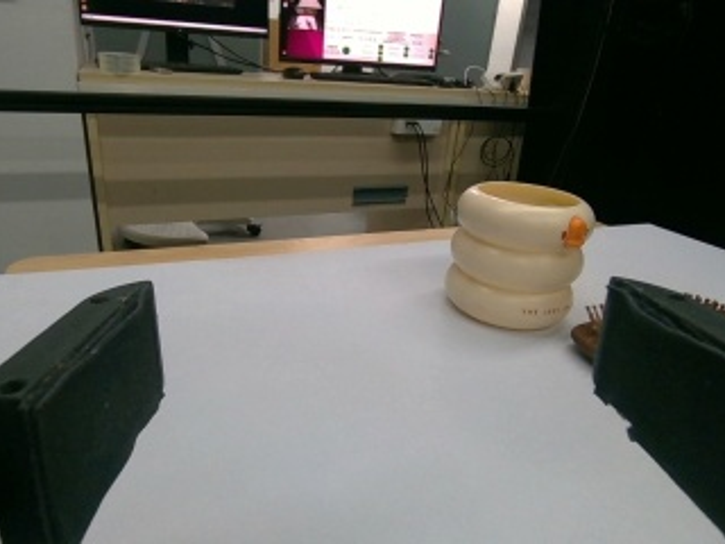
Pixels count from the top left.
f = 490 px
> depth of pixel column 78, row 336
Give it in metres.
about 0.069 metres
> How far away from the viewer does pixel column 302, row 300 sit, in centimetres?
about 41.2 centimetres
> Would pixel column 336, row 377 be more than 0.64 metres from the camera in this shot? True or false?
false
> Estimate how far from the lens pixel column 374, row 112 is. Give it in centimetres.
about 126.5 centimetres
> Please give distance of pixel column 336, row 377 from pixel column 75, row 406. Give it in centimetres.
about 25.8 centimetres
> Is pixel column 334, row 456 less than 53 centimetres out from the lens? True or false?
true
